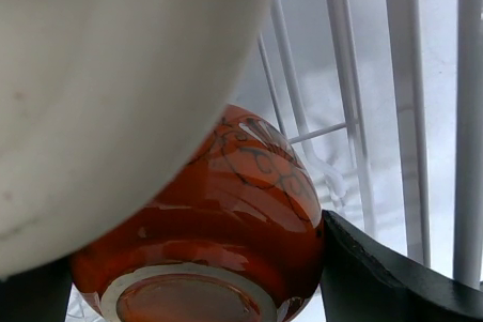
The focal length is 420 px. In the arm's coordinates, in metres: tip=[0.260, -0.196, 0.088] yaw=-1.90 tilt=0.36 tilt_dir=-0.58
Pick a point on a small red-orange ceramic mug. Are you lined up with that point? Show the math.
Small red-orange ceramic mug: pixel (213, 266)
Where the gripper would land: (200, 217)
Offset right in the image ~ 0.002 m
Offset up in the image ~ 0.016 m, ignoring height (the point only appears below the landing spot because of the viewpoint)
Image right, in the arm's axes = (cos(yaw), sin(yaw)) = (cos(-1.90), sin(-1.90)) = (-0.323, -0.946)
Image up, in the arm's axes = (-sin(yaw), cos(yaw)) = (0.946, -0.323)
Move = offset right * image right + offset up * image up = 0.002 * (-0.323, -0.946) + 0.016 * (0.946, -0.323) = (0.014, -0.007) m
Target = tip + move = (0.260, -0.196) + (0.014, -0.007) = (0.274, -0.203) m
Length of the move = sqrt(0.014**2 + (-0.007)**2) = 0.016 m
Lined up (within 0.02 m)? 0.016 < 0.02, so yes
